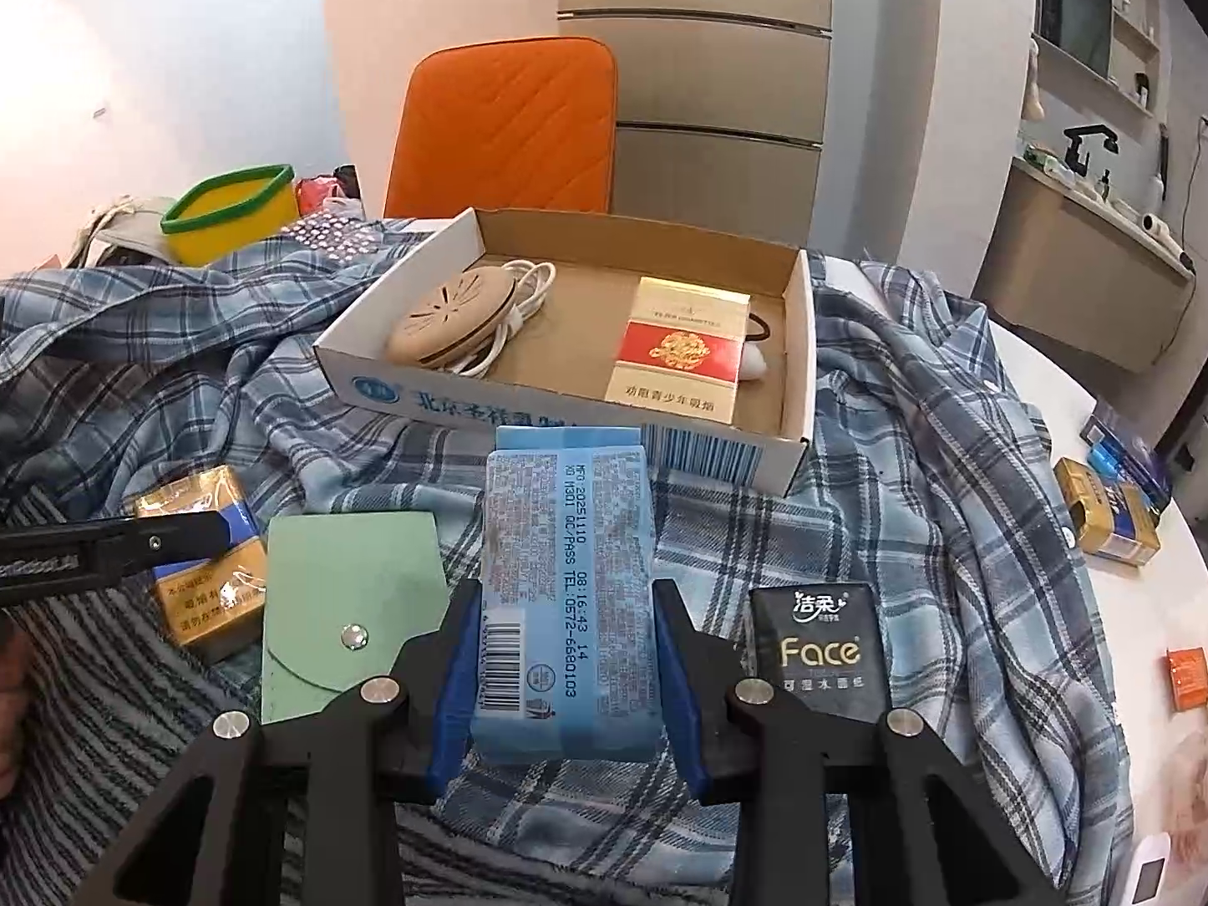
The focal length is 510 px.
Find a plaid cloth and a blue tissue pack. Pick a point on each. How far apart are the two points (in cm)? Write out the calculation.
Plaid cloth: pixel (137, 377), depth ≈ 26.3 cm
Blue tissue pack: pixel (568, 679), depth ≈ 9.9 cm
Difference across the image ≈ 31.8 cm
Depth difference = 26.3 − 9.9 = 16.4 cm
Distance = √(difference across the image² + depth difference²) = √(31.8² + 16.4²) = 35.8 cm
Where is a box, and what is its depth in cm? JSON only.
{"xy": [535, 369], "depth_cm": 27.6}
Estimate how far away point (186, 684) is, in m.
0.12
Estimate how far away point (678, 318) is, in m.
0.23
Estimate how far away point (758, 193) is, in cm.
89.0
